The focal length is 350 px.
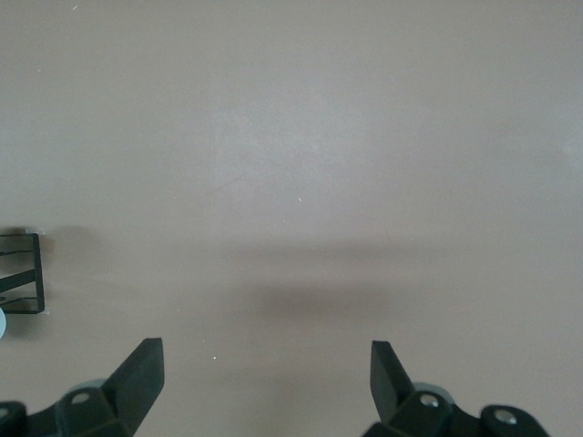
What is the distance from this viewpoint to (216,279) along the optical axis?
22.58 inches

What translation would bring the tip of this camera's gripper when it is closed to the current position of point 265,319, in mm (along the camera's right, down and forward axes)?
(-36, 103, 415)

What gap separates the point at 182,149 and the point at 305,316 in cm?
33.2

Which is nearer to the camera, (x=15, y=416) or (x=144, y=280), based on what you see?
(x=15, y=416)

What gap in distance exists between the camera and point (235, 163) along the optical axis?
0.555 metres

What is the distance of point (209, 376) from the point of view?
0.591 m

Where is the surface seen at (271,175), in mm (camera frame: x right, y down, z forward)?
(-34, -70, 556)

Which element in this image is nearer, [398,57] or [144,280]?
[398,57]

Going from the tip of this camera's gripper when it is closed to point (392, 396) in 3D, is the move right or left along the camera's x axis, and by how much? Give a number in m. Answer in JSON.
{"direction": "right", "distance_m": 0.044}

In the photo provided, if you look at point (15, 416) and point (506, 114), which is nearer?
point (15, 416)

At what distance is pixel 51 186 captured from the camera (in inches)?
22.17

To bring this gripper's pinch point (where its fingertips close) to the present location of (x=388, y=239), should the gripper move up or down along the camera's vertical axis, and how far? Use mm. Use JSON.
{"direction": "up", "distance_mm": 28}

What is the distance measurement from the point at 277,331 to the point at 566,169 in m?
0.526

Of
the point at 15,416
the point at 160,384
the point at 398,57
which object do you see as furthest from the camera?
the point at 398,57

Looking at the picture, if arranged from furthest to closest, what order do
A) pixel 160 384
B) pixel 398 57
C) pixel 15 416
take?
pixel 398 57, pixel 160 384, pixel 15 416

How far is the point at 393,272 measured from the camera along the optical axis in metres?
0.568

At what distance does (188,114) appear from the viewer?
1.801 ft

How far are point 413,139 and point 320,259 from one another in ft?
0.778

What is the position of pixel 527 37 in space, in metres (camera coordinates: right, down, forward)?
(0.355, -0.277, 0.530)

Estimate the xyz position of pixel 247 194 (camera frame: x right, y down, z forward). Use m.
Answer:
(-0.074, -0.040, 0.559)

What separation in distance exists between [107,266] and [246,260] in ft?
0.755

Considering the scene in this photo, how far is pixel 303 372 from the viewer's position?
0.587 metres

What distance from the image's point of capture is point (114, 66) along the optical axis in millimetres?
544

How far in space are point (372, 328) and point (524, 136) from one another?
0.387 m

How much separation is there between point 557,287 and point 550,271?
2.8 centimetres

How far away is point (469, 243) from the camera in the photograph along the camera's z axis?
56.2cm

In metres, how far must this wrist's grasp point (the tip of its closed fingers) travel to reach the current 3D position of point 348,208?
0.414
